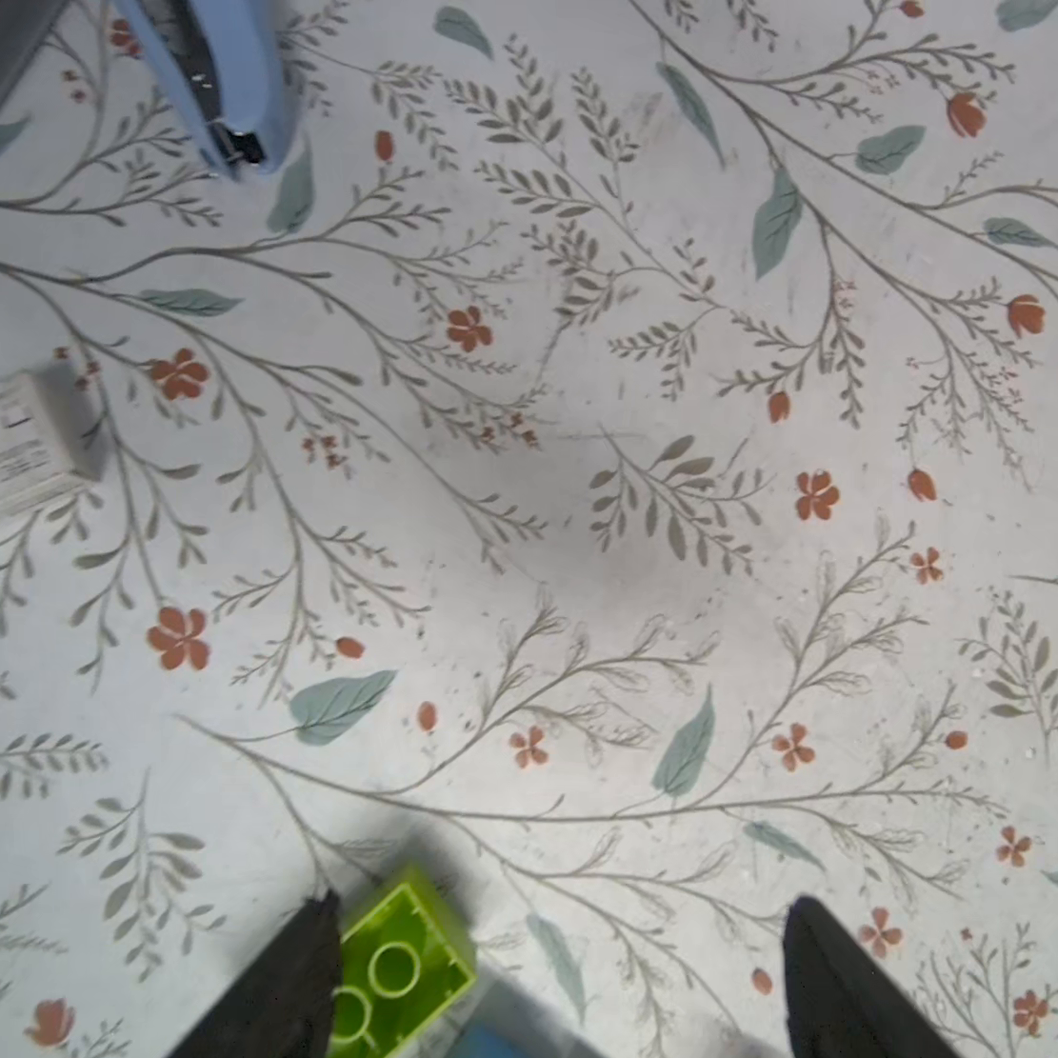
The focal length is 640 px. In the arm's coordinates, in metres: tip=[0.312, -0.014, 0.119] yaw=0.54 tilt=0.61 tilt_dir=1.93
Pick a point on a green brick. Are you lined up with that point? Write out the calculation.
Green brick: at (408, 954)
Where the gripper would land if lowered vertically: (514, 788)
Gap right in the image ≈ -0.030 m
Gap up in the image ≈ -0.038 m
Image right, in the arm's axes = (cos(yaw), sin(yaw)) = (cos(0.54), sin(0.54)) = (0.858, 0.514)
Image up, in the arm's axes = (-sin(yaw), cos(yaw)) = (-0.514, 0.858)
Move = gap right · image right + gap up · image up = -0.030 · (0.858, 0.514) + (-0.038) · (-0.514, 0.858) = (-0.006, -0.048) m
New position = tip + move = (0.312, -0.014) + (-0.006, -0.048) = (0.306, -0.062) m
Distance to move = √((-0.006)² + (-0.048)²) = 0.048 m
Lined up (within 0.02 m)? 0.048 ≥ 0.02, so no
